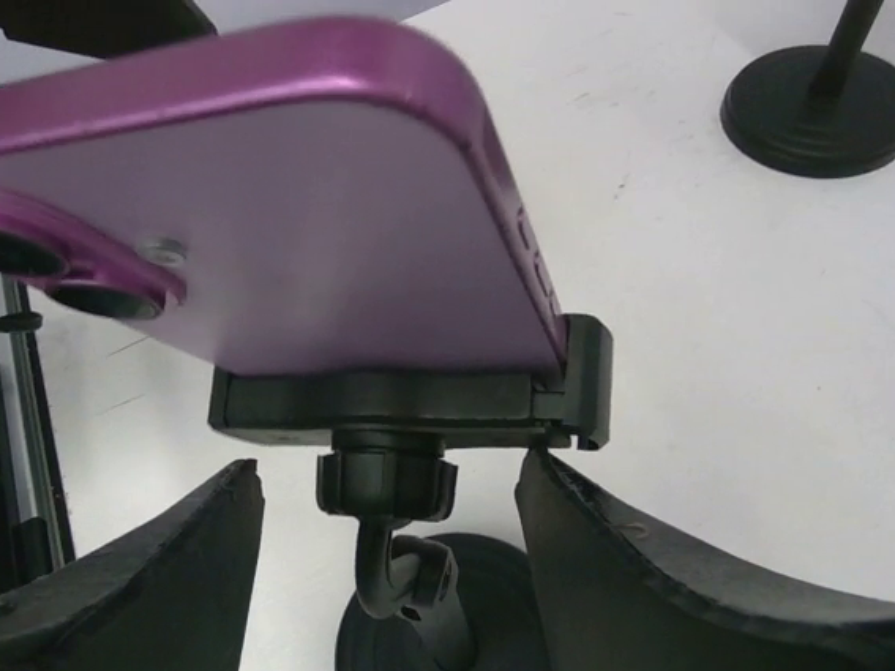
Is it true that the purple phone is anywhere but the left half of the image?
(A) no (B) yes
(A)

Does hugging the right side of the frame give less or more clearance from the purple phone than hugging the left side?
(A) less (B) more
(B)

